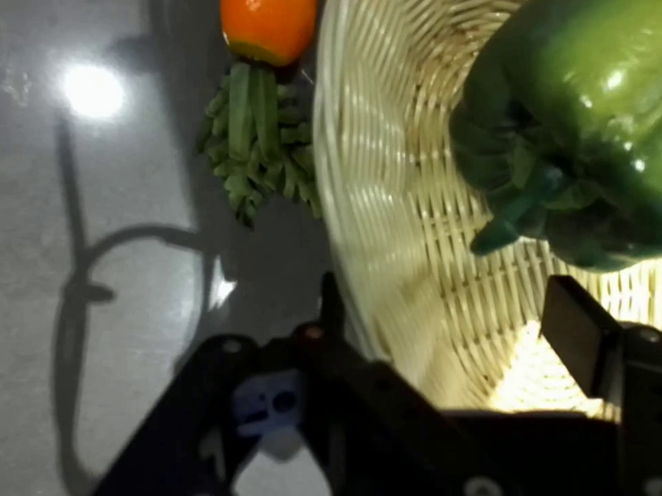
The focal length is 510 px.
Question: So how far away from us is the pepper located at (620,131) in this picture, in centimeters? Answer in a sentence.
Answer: The range from the camera to the pepper located at (620,131) is 11.4 centimeters.

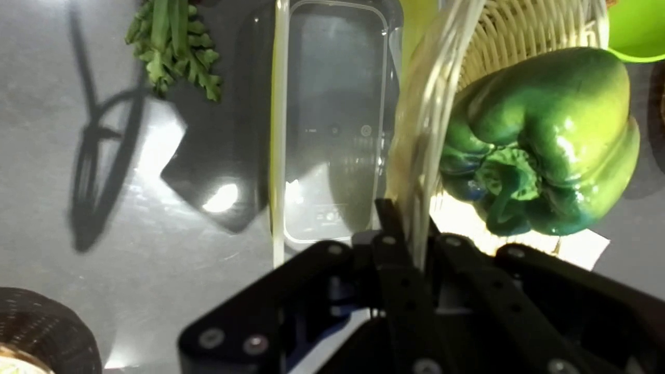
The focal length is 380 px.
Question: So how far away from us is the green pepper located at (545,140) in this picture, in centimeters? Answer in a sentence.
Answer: The range from the camera to the green pepper located at (545,140) is 13.2 centimeters.

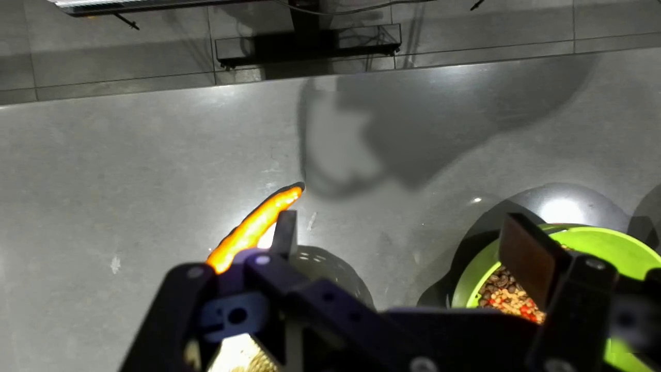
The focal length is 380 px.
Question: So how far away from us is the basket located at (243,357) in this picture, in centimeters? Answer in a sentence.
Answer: The range from the camera to the basket located at (243,357) is 38.8 centimeters.

